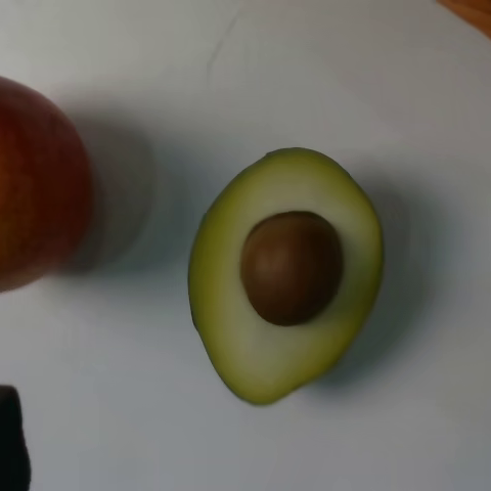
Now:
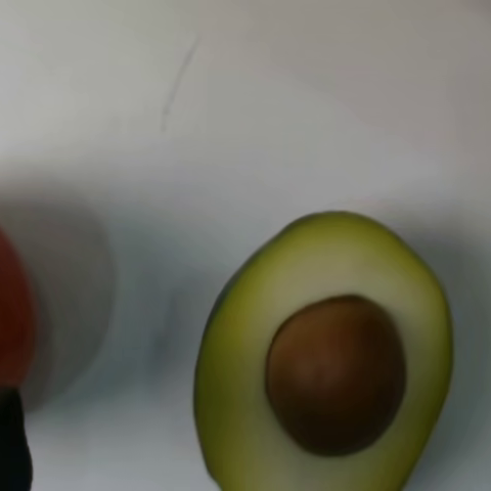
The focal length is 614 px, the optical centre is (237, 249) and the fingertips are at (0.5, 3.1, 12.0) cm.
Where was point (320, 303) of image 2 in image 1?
[284, 214]
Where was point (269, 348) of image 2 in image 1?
[244, 242]
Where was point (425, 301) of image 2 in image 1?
[364, 223]
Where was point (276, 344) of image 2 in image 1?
[250, 240]
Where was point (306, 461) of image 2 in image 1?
[262, 327]
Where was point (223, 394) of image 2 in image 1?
[209, 271]
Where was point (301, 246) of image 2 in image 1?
[274, 170]
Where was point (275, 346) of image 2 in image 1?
[249, 241]
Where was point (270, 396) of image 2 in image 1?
[243, 278]
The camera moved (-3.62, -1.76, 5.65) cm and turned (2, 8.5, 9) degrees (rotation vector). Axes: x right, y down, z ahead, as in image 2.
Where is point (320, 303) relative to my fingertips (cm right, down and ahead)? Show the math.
Same point in image 1: (284, 214)
Lens distortion: small
With the camera's turn undone = (284, 214) rotated by (-2, -8.5, -9) degrees = (189, 236)
Disparity in x = 189 - 320 = -131 px
Pixels from centre = 189 - 237 = -48 px
Depth = (focal length * move right - pixels from centre * move ahead) / disparity = (614 * (-3.62) - (-48) * 5.65) / (-131) = (-2222.68 - (-271.2)) / (-131) = -1951.48 / (-131) = 14.9 cm
Right of the camera = (x - centre x) * depth / focal length = (320 - 237) * 14.9 / 614 = 2.0 cm
Down from the camera = (y - centre y) * depth / focal length = (303 - 249) * 14.9 / 614 = 1.3 cm
Offset = (right, down, depth) - fingertips = (2.0, 1.3, 14.9) - (0.5, 3.1, 12.0) = (1.5, -1.8, 2.9) cm
Is that point where the fingertips would close? no
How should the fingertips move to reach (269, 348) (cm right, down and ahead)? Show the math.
Same point in image 1: (244, 242)
Lens distortion: small
With the camera's turn undone = (244, 242) rotated by (-2, -8.5, -9) degrees = (153, 270)
Disparity in x = 153 - 269 = -116 px
Pixels from centre = 153 - 237 = -84 px
Depth = (focal length * move right - pixels from centre * move ahead) / disparity = (614 * (-3.62) - (-84) * 5.65) / (-116) = (-2222.68 - (-474.6)) / (-116) = -1748.08 / (-116) = 15.1 cm
Right of the camera = (x - centre x) * depth / focal length = (269 - 237) * 15.1 / 614 = 0.8 cm
Down from the camera = (y - centre y) * depth / focal length = (348 - 249) * 15.1 / 614 = 2.4 cm
Offset = (right, down, depth) - fingertips = (0.8, 2.4, 15.1) - (0.5, 3.1, 12.0) = (0.3, -0.7, 3.1) cm
Is that point where the fingertips would close? no
